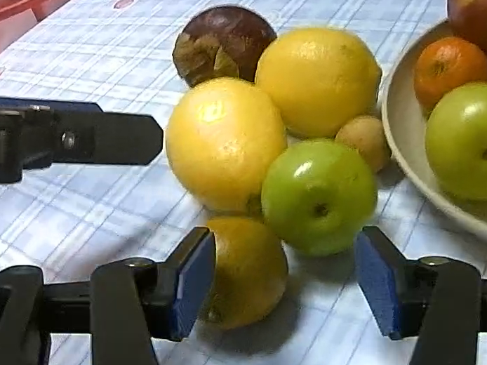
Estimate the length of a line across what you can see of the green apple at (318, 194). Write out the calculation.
True span ≈ 4.3 cm
Edge pixels: (283, 240), (354, 149)
Span in pixels = √((354 − 283)² + (240 − 149)²) = 115 px
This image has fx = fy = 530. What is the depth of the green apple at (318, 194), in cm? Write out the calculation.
Depth = focal length × true span ÷ span in pixels = 530 × 4.3 ÷ 115 = 19.8 cm
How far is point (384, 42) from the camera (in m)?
0.325
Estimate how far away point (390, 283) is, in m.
0.101
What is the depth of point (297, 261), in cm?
20.8
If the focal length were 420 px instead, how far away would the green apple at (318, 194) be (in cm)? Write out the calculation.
Depth = focal length × true span ÷ span in pixels = 420 × 4.3 ÷ 115 = 15.7 cm
